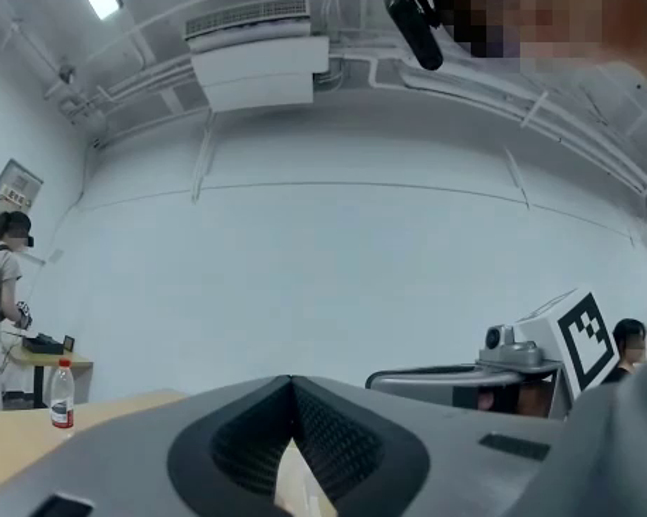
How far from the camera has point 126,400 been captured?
0.58 metres

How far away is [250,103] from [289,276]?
149.9cm

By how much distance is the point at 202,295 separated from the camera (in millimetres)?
1171

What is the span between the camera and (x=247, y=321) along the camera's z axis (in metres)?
1.12

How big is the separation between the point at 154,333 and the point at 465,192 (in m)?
2.42

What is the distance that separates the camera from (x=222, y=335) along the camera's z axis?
1.09 m

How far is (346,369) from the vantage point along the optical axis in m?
1.04

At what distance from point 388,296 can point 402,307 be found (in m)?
0.10

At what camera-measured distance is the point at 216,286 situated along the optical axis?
119.3 centimetres

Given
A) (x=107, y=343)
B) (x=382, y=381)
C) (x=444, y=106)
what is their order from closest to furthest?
1. (x=382, y=381)
2. (x=107, y=343)
3. (x=444, y=106)

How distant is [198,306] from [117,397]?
0.95 meters

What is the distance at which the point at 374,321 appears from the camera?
1147 millimetres

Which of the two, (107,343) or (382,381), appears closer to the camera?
(382,381)

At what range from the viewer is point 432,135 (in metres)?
1.73

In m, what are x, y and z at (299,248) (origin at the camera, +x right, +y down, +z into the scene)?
(-0.145, -0.061, 1.292)

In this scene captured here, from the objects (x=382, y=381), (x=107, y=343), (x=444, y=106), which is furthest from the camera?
(x=444, y=106)

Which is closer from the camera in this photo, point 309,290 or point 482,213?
point 309,290

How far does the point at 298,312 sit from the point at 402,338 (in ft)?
1.97

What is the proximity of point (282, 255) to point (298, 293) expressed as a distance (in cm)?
25.6

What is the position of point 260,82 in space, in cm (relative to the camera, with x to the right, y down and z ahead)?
(-44.2, -138.5, 135.5)

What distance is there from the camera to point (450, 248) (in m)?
1.32

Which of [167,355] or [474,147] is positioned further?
[474,147]

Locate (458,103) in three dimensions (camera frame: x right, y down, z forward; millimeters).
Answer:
(1565, -1734, 1967)
